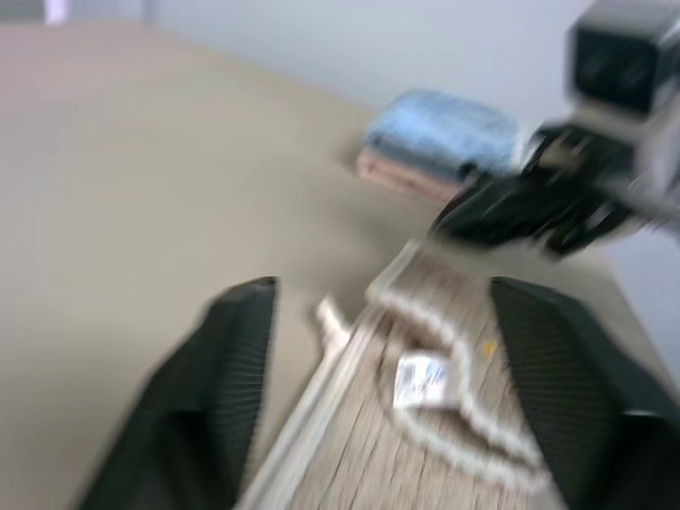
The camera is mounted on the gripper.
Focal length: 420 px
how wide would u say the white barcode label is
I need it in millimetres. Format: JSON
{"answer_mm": 25}
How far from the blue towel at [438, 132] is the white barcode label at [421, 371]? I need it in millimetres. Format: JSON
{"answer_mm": 276}
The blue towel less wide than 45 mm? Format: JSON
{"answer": false}
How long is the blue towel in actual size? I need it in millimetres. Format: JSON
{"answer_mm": 141}
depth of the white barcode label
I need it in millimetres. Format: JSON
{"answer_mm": 206}
